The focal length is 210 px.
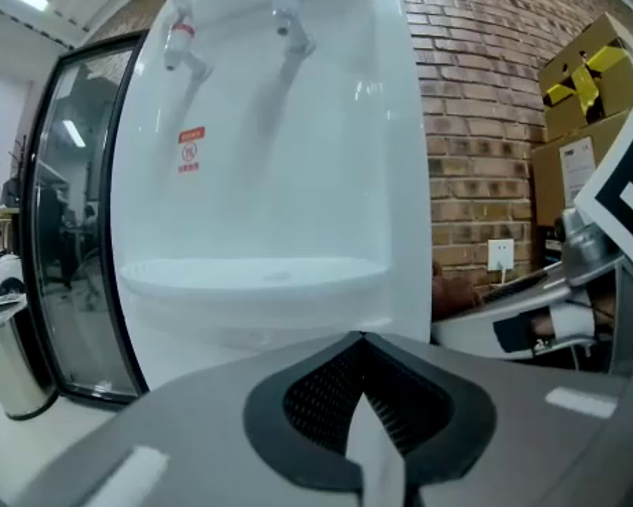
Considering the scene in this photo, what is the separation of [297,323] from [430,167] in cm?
52.3

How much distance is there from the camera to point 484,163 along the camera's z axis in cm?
41.7

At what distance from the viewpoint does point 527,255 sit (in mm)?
419

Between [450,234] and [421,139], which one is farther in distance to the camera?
[450,234]

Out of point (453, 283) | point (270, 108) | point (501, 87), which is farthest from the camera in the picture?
point (501, 87)

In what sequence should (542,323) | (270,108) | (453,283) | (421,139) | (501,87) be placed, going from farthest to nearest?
(501,87), (270,108), (453,283), (421,139), (542,323)

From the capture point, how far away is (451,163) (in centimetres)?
44.3

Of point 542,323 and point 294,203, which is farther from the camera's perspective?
point 294,203

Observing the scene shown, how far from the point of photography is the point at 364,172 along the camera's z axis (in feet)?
0.45

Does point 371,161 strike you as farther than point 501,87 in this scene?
No

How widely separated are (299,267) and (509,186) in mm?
631

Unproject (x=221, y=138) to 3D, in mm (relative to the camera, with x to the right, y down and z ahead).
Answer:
(-88, -99, 167)

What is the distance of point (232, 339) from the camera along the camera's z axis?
0.494 feet

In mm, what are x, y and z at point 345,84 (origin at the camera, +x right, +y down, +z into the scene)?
(18, -133, 133)

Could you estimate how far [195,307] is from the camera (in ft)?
0.50

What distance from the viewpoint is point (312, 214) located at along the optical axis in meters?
0.15

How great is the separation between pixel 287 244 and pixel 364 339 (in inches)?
3.61

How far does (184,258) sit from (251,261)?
0.07 metres

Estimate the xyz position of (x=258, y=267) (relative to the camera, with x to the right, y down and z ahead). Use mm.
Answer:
(-44, 11, 159)

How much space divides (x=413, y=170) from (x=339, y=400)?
0.430 ft

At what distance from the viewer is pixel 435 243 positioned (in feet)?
1.60

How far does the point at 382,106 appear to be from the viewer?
10.9 cm

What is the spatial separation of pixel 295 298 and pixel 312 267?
25 mm
